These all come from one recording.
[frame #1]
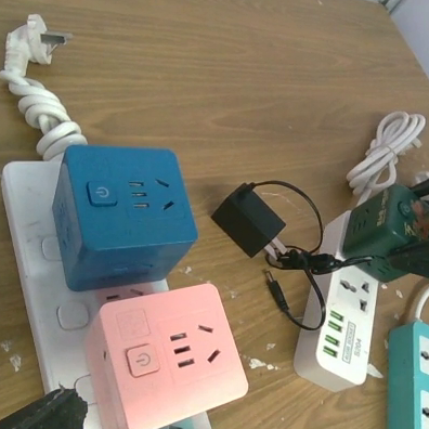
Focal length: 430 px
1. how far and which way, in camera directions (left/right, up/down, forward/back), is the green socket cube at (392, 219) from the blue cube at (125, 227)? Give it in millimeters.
Right 162 mm, up 15 mm, forward 112 mm
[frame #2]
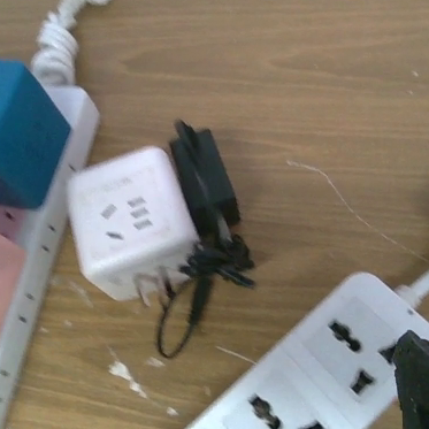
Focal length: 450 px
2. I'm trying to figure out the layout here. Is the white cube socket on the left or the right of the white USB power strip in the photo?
Left
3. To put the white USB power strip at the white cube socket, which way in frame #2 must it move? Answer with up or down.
Up
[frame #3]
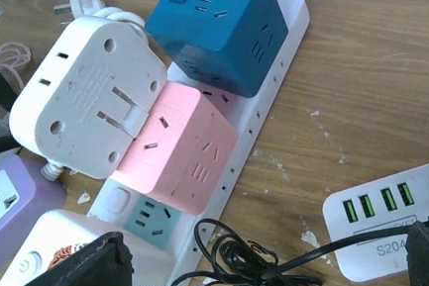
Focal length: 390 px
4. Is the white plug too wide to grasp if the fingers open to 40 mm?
Yes
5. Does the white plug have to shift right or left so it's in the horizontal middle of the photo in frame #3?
Right
